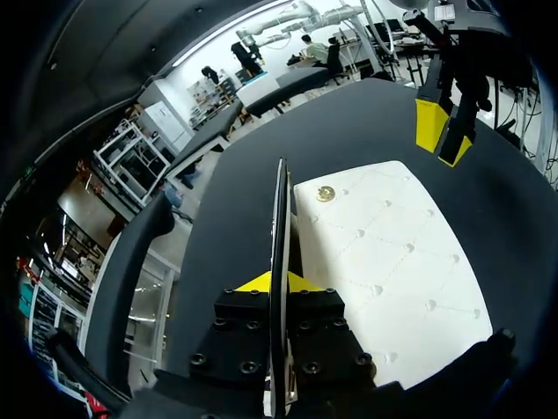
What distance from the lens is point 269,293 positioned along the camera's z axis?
0.278 ft

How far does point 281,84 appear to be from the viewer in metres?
1.317

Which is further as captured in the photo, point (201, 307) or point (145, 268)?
point (145, 268)

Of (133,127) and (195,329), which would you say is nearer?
(195,329)

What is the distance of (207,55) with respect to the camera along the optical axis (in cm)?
351.6

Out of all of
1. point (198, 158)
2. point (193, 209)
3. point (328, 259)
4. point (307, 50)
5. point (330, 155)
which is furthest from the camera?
point (307, 50)

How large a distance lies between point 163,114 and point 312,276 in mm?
5196

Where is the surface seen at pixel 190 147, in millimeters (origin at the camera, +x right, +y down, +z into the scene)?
(-782, -547, 1453)

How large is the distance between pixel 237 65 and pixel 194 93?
147.6cm

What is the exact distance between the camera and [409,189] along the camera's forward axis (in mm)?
141

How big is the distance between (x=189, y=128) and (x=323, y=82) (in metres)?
4.432

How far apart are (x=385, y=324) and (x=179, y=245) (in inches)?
95.41

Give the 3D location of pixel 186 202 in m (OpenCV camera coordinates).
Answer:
(-1.579, -0.125, 2.897)

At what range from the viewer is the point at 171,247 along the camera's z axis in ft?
7.070

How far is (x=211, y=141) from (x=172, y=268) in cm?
115.0

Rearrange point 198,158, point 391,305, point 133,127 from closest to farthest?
1. point 391,305
2. point 198,158
3. point 133,127

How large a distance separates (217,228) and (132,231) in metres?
0.871

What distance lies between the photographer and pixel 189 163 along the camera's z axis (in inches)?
52.91

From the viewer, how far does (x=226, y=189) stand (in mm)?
468

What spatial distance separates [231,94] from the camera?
4.190m

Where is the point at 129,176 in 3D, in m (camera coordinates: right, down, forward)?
(-2.412, -0.527, 2.269)

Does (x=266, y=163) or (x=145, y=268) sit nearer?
(x=266, y=163)

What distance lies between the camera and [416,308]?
0.251 feet
